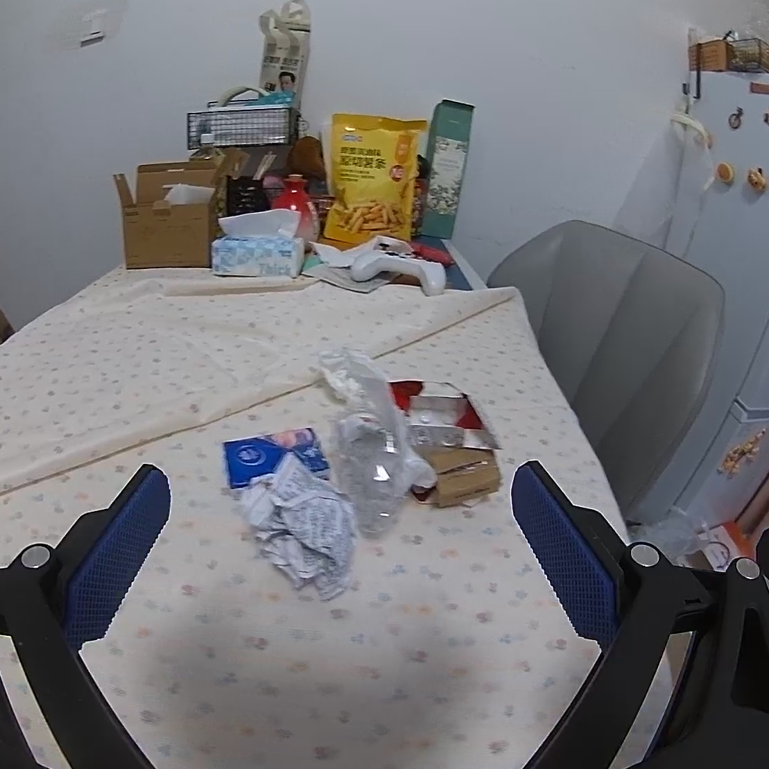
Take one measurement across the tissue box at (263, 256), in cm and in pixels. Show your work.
True size ≈ 15.0 cm
Edges: (211, 255), (303, 257)
Size in the image = √((303 - 211)² + (257 - 255)²) = 92 px
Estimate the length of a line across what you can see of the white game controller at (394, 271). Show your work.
True size ≈ 15.2 cm
Edges: (353, 263), (445, 281)
Size in the image = √((445 - 353)² + (281 - 263)²) = 94 px
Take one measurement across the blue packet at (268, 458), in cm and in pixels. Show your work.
True size ≈ 7.2 cm
Edges: (226, 464), (322, 452)
Size in the image = √((322 - 226)² + (464 - 452)²) = 97 px
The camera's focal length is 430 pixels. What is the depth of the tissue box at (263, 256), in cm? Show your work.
Depth = focal length × true size / size in the image = 430 × 15.0 / 92 = 70.1 cm
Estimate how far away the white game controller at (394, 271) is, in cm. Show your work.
Depth = focal length × true size / size in the image = 430 × 15.2 / 94 = 69.5 cm
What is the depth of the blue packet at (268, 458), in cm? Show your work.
Depth = focal length × true size / size in the image = 430 × 7.2 / 97 = 31.9 cm
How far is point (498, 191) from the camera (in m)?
1.054
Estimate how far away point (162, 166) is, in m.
0.689
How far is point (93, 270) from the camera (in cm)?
122.1
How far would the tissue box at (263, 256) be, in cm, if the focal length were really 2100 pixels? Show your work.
Depth = focal length × true size / size in the image = 2100 × 15.0 / 92 = 342.4 cm
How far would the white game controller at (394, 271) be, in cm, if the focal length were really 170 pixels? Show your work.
Depth = focal length × true size / size in the image = 170 × 15.2 / 94 = 27.5 cm
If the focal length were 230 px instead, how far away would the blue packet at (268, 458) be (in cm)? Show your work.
Depth = focal length × true size / size in the image = 230 × 7.2 / 97 = 17.1 cm
